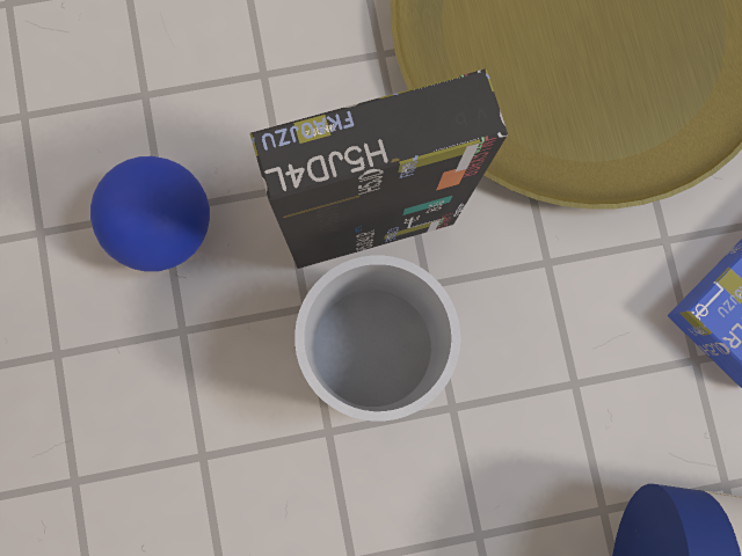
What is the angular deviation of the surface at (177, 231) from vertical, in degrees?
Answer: 40°
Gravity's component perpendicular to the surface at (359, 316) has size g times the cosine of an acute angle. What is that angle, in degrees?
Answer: 0°
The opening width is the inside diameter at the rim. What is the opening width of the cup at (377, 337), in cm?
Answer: 4 centimeters
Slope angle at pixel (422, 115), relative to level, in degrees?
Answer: 0°
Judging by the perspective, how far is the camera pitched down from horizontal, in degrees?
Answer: 82°
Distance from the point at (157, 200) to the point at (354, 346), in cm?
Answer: 9 centimeters
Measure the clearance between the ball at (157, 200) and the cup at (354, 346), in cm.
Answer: 5 centimeters
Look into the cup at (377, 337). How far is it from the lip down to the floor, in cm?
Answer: 6 centimeters
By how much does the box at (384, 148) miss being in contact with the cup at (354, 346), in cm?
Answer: 1 centimeter
